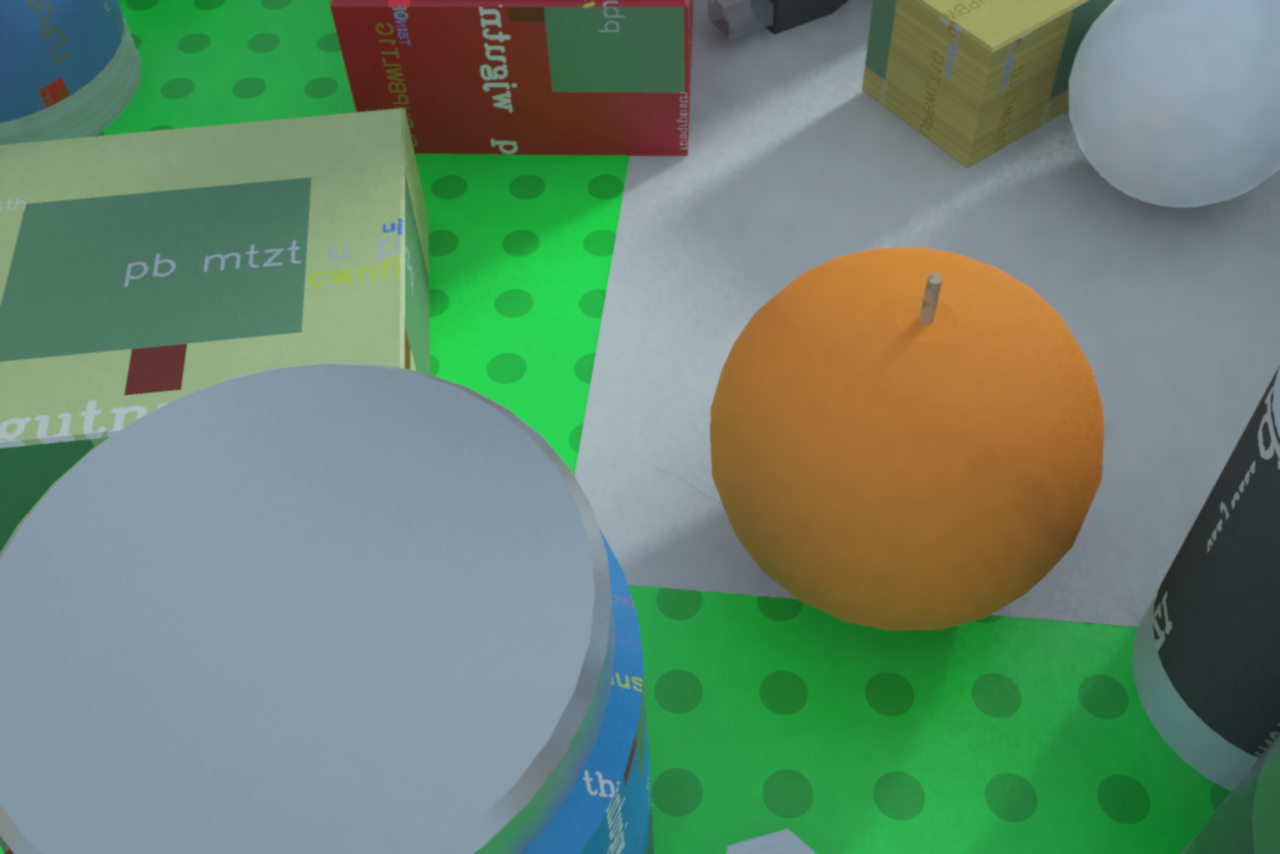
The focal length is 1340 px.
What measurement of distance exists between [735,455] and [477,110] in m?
0.150

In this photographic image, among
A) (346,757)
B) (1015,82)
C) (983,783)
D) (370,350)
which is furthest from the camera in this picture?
(1015,82)

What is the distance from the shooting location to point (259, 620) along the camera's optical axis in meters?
0.167

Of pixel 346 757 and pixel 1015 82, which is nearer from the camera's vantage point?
pixel 346 757

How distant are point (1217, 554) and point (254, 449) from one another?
15.4 cm

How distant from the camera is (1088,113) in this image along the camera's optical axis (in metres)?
0.321

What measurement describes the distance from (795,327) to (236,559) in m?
0.109

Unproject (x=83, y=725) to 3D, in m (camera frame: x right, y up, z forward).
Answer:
(-0.066, -0.035, 0.159)

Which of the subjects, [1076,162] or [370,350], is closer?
[370,350]

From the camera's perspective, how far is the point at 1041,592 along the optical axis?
10.86 inches

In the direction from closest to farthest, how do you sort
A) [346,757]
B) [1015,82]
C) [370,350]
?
[346,757], [370,350], [1015,82]

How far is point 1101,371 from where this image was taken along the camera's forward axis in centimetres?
31.1

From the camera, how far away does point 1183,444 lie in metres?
0.297

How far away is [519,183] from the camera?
0.355 meters

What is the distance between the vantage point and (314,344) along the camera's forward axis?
273 millimetres

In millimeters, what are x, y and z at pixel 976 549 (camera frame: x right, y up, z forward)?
(57, -21, 227)

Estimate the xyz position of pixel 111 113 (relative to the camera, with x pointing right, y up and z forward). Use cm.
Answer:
(-14.7, 8.7, 37.4)

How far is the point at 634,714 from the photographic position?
0.179 metres

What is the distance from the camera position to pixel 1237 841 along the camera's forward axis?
0.634 ft

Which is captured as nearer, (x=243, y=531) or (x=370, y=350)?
(x=243, y=531)

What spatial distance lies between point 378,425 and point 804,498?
0.080m

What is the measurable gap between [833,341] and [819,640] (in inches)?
2.74

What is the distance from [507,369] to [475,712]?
0.165 meters
